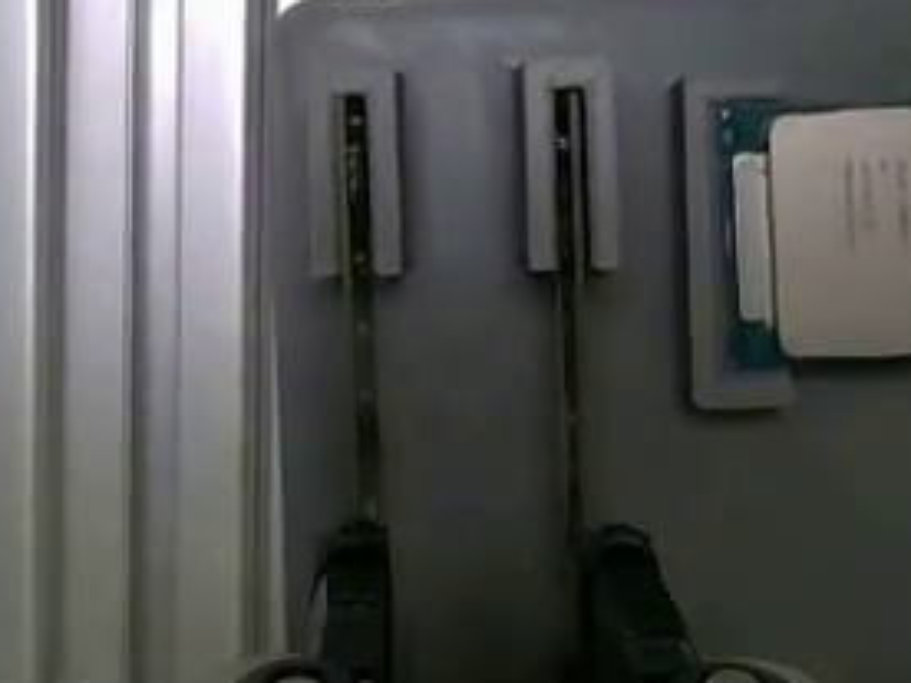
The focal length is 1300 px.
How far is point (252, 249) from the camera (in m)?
0.249
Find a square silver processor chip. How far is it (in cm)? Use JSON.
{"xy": [882, 193], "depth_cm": 21.9}
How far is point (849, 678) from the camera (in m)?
0.232
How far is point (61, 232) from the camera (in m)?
0.251
